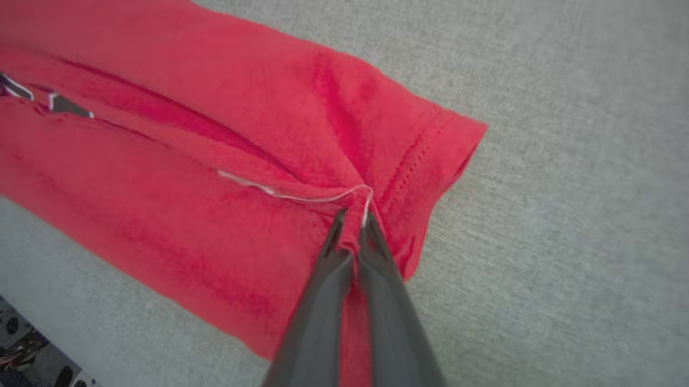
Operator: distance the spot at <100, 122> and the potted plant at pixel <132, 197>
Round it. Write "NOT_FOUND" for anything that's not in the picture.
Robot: NOT_FOUND
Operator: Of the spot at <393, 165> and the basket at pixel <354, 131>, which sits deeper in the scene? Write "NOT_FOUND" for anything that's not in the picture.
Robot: NOT_FOUND
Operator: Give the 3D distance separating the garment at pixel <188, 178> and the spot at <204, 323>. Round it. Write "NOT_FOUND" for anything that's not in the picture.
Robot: 7 cm
